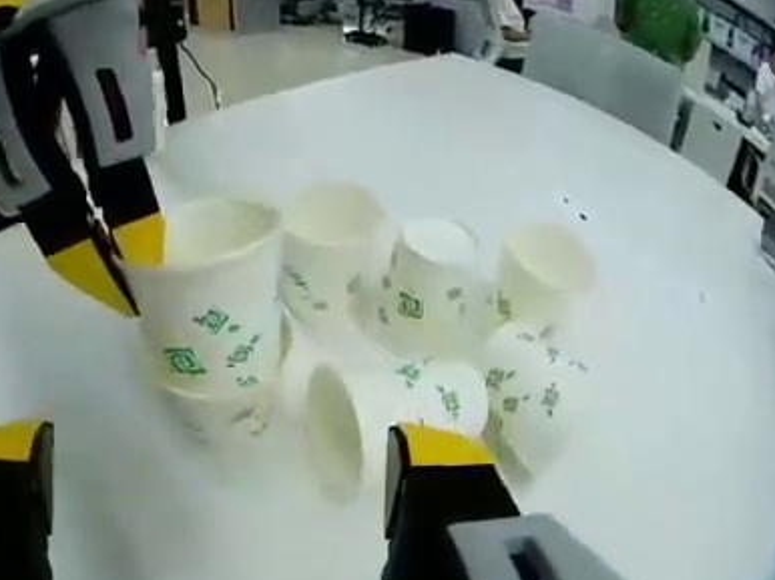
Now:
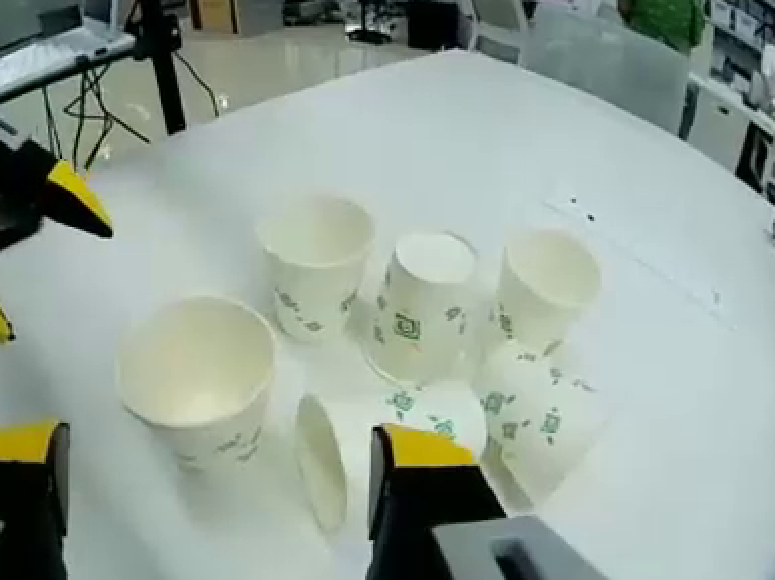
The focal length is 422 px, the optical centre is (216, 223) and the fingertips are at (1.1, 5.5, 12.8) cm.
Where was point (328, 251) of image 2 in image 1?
[337, 232]
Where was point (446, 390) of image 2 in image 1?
[450, 364]
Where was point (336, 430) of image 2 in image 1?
[350, 395]
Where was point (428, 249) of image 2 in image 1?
[432, 234]
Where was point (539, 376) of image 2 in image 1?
[536, 354]
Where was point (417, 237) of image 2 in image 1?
[422, 223]
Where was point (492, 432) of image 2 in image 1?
[494, 406]
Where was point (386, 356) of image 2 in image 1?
[390, 333]
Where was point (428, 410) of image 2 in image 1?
[435, 381]
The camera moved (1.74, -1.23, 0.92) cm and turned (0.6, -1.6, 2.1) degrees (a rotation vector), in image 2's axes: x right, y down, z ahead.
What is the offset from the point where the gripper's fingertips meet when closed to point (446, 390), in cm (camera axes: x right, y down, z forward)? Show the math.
In image 1: (450, 364)
Lens distortion: too large to triangulate
Estimated depth ≈ 18.0 cm
Right of the camera ≈ 11.7 cm
Down from the camera ≈ 8.5 cm
Offset = (right, down, depth) - fingertips = (11.7, 8.5, 18.0) - (1.1, 5.5, 12.8) = (10.6, 3.0, 5.2) cm
Between the fingers? no
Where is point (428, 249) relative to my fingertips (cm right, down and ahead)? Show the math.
In image 1: (432, 234)
Lens distortion: too large to triangulate
Estimated depth ≈ 22.3 cm
Right of the camera ≈ 12.3 cm
Down from the camera ≈ 1.5 cm
Offset = (right, down, depth) - fingertips = (12.3, 1.5, 22.3) - (1.1, 5.5, 12.8) = (11.2, -4.0, 9.5) cm
Between the fingers? no
